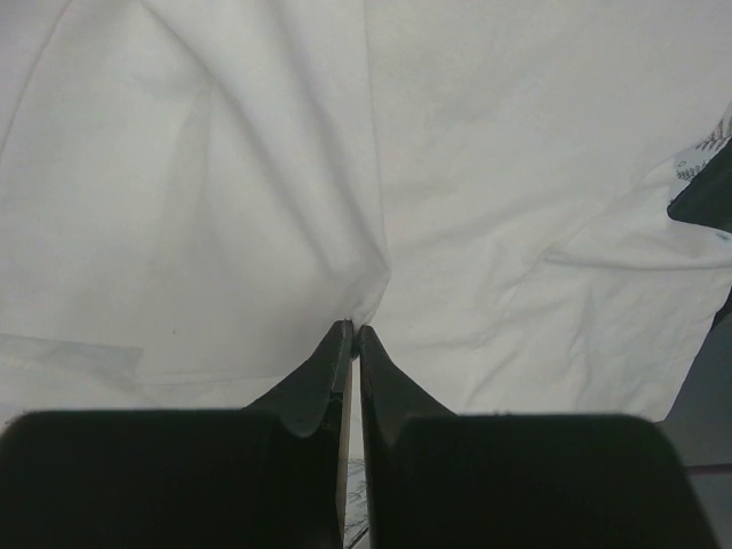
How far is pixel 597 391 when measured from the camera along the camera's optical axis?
0.331 m

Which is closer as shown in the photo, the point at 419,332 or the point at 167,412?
the point at 167,412

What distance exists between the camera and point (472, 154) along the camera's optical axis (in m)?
0.227

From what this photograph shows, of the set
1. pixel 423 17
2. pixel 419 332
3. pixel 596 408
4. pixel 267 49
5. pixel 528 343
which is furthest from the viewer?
pixel 596 408

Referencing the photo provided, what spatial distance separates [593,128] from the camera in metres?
0.237

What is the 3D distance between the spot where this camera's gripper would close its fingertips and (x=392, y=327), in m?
0.116

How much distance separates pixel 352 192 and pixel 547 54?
11.8 cm

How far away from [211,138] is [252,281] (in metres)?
0.068

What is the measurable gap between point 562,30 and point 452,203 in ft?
0.311

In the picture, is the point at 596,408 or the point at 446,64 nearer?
the point at 446,64

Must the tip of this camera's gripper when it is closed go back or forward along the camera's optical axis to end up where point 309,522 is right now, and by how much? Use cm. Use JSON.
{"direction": "back", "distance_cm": 9.1}

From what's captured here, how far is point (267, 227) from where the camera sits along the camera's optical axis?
0.207 m

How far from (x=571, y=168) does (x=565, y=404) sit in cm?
17.7

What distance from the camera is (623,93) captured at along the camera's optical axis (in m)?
0.233

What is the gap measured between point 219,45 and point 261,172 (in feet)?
0.167

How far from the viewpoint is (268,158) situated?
0.190 metres

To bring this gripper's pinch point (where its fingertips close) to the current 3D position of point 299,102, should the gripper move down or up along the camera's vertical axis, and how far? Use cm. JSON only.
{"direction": "up", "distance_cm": 8.9}

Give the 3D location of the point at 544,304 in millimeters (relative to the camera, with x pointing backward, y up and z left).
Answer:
(-284, -17, -119)

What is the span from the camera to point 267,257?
0.213 meters

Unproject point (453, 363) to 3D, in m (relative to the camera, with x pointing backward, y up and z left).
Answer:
(-0.286, -0.054, -0.061)

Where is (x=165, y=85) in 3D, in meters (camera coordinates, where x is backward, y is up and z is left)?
(-0.181, 0.079, 0.078)

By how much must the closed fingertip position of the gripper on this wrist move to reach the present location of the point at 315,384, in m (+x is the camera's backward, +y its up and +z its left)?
(0.058, -0.004, 0.007)

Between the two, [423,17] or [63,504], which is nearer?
[63,504]

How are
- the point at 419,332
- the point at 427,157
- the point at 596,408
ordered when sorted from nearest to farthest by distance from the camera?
1. the point at 427,157
2. the point at 419,332
3. the point at 596,408

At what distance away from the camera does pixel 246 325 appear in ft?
0.753

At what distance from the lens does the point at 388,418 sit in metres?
0.074

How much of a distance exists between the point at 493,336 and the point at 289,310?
13.5 centimetres
